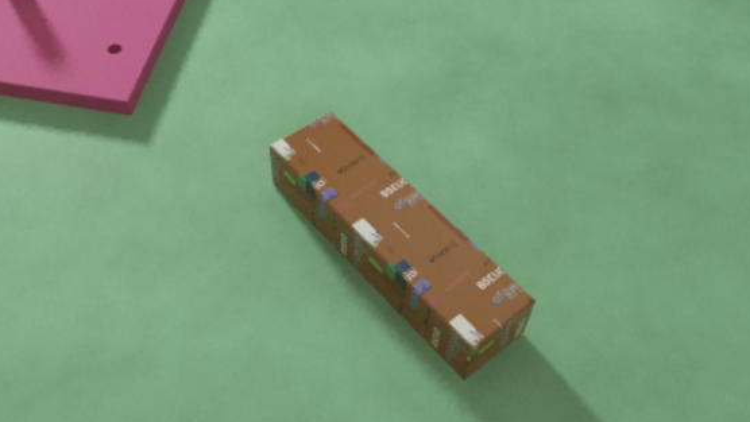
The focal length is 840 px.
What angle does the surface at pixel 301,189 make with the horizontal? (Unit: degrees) ~89°.
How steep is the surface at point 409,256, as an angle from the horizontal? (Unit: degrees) ~0°.
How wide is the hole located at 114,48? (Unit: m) ~0.007 m.
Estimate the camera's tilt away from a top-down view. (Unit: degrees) ~37°.
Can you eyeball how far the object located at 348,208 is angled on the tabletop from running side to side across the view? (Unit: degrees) ~50°.
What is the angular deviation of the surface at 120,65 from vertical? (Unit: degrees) ~90°.
